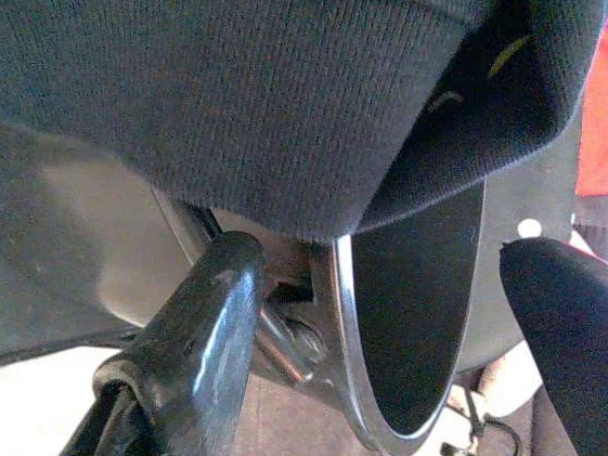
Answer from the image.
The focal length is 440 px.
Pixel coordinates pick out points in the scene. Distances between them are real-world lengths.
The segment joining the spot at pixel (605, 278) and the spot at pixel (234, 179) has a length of 6.9 cm.
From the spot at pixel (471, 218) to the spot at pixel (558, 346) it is 31.5 cm.
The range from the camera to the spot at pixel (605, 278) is 7.5 cm.
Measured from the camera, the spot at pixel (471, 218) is 38.1 cm away.
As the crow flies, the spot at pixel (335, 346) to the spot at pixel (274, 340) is 1.8 cm.
